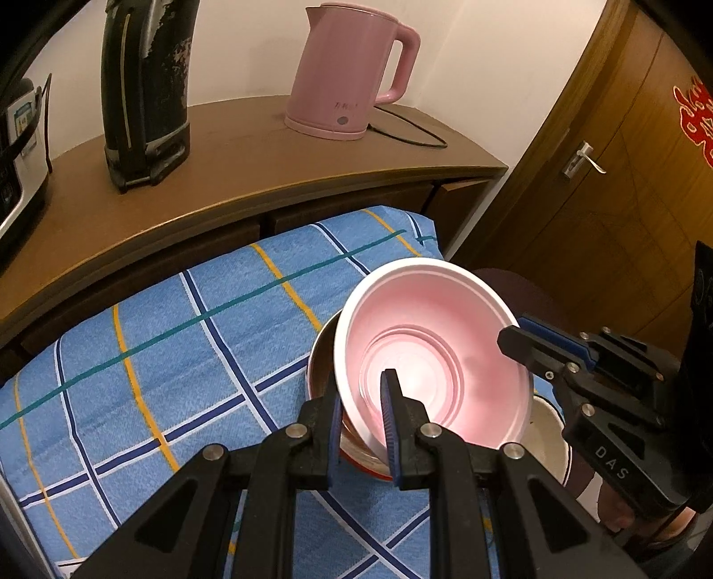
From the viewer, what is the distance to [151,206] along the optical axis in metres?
0.196

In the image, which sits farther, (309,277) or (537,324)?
(309,277)

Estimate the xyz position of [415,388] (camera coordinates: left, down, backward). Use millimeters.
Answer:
(-36, 52, -166)

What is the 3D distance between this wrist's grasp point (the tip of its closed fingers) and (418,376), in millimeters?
56

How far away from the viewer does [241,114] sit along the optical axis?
36.9 cm

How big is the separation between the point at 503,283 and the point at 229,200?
0.609 m

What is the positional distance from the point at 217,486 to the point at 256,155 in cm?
34.4

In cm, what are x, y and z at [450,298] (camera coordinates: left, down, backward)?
(-5.7, -0.5, -16.2)

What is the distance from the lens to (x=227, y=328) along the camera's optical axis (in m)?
0.205

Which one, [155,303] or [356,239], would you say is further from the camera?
[356,239]

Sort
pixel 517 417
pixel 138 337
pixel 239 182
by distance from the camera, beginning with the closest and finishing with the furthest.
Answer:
pixel 517 417
pixel 138 337
pixel 239 182

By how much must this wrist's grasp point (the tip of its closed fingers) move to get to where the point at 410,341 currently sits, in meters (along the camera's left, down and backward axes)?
(-0.034, -0.011, -0.045)

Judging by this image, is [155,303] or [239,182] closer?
[155,303]

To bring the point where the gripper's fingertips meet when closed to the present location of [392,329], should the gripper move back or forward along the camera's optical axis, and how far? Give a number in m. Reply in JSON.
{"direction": "forward", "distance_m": 0.039}

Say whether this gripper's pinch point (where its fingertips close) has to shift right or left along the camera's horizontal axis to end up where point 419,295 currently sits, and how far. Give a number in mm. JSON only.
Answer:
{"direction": "right", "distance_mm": 37}

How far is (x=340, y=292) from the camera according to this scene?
25.9 centimetres

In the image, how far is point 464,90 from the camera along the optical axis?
602 mm

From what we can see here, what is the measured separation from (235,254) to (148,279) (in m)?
0.097

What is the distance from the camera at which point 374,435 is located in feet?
0.330

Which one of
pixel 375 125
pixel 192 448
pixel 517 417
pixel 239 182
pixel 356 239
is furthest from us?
pixel 375 125

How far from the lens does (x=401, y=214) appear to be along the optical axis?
38.8 centimetres

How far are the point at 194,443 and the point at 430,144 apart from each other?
24.55 inches

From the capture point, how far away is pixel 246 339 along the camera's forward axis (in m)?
0.205

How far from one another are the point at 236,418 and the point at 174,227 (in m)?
0.175

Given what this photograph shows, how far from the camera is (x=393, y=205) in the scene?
1.429 ft

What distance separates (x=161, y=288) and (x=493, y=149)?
85.9cm

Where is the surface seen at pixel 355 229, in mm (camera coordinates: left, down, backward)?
(3, -93, -322)
